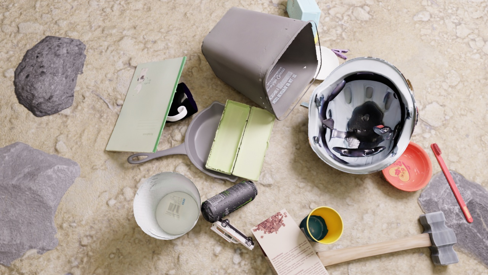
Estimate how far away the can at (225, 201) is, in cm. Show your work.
Edge pixels: (202, 215), (256, 187)
Real span ≈ 14.1 cm
Span in pixels = √((256 − 202)² + (215 − 187)²) = 61 px
Focal length ≈ 350 px
Distance = focal length × real span ÷ span in pixels = 350 × 14.1 ÷ 61 = 80.9 cm
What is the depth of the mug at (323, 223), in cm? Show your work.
Edge pixels: (299, 226), (343, 226)
Real span ≈ 9.9 cm
Span in pixels = 343 − 299 = 44 px
Distance = focal length × real span ÷ span in pixels = 350 × 9.9 ÷ 44 = 78.8 cm
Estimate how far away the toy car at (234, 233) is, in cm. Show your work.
Edge pixels: (215, 221), (252, 249)
Real span ≈ 10.8 cm
Span in pixels = √((252 − 215)² + (249 − 221)²) = 46 px
Distance = focal length × real span ÷ span in pixels = 350 × 10.8 ÷ 46 = 82.2 cm
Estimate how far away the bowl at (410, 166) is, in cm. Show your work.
Edge pixels: (424, 150), (391, 184)
Real span ≈ 12.0 cm
Span in pixels = √((424 − 391)² + (184 − 150)²) = 47 px
Distance = focal length × real span ÷ span in pixels = 350 × 12.0 ÷ 47 = 89.4 cm
